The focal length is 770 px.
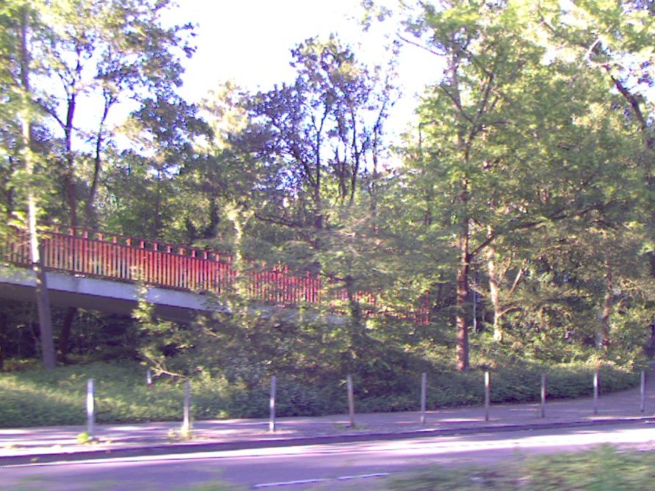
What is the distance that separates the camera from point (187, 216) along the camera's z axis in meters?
32.0

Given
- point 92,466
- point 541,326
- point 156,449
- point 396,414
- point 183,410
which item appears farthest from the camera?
point 541,326

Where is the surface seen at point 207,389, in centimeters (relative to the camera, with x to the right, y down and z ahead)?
(-254, 292, 1604)

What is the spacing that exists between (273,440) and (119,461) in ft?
9.65

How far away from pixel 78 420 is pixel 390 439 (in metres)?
5.74

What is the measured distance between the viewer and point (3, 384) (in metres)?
14.9

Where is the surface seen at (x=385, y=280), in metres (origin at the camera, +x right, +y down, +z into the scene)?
(1.33, 0.79, 17.78)

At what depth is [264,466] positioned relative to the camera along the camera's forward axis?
9.32 metres

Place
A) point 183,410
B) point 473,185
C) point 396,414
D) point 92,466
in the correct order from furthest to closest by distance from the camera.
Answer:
point 473,185 > point 396,414 > point 183,410 > point 92,466

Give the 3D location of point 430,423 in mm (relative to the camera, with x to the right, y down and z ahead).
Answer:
(1868, 3095, 13827)

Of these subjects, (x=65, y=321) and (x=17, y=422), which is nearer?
(x=17, y=422)

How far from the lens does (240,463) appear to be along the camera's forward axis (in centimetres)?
947

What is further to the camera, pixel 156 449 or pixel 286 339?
pixel 286 339

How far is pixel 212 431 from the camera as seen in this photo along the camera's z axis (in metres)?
12.3

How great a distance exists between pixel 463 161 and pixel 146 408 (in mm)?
9050

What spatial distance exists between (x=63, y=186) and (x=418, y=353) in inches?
495

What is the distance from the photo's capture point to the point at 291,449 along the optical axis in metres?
10.9

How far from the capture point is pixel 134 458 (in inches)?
397

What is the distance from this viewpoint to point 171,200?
32828 millimetres

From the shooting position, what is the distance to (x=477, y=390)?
19.0m

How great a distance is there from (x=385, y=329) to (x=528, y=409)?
401 centimetres

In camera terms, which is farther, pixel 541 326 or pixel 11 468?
pixel 541 326

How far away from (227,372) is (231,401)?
631mm
